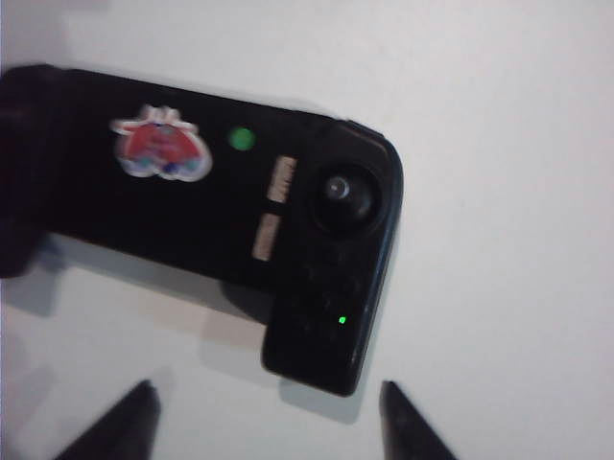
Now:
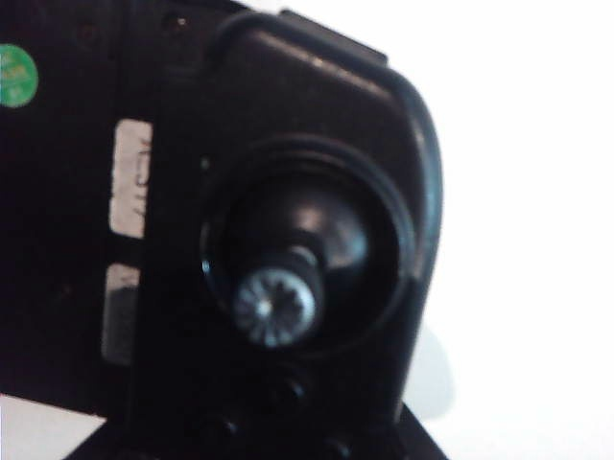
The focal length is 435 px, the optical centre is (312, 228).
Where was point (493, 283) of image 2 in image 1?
[453, 238]
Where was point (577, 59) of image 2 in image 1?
[484, 126]
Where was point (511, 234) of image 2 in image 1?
[461, 210]
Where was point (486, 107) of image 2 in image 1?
[444, 147]
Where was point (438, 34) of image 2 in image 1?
[420, 116]
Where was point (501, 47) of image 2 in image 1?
[448, 121]
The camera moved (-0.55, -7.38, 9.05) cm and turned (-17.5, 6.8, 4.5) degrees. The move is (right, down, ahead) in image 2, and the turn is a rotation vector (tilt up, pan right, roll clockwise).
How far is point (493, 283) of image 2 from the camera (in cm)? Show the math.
In image 1: (453, 238)
Lens distortion: small
Corrected for the turn = (453, 238) rotated by (17.5, -6.8, -4.5) degrees = (397, 94)
Shift in y = 94 - 283 = -189 px
Pixels from centre = 94 - 228 = -134 px
Depth = (focal length · move down - pixels from centre · move ahead) / shift = (435 · (-7.38) - (-134) · 9.05) / (-189) = (-3210.3 - (-1212.7)) / (-189) = -1997.6 / (-189) = 10.6 cm
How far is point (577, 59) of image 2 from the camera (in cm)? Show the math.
In image 1: (484, 126)
Lens distortion: small
Corrected for the turn = (484, 126) rotated by (17.5, -6.8, -4.5) degrees = (430, -36)
Shift in x = 430 - 577 = -147 px
Pixels from centre = 430 - 312 = 118 px
Depth = (focal length · move right - pixels from centre · move ahead) / shift = (435 · (-0.55) - 118 · 9.05) / (-147) = (-239.25 - 1067.9) / (-147) = -1307.15 / (-147) = 8.9 cm
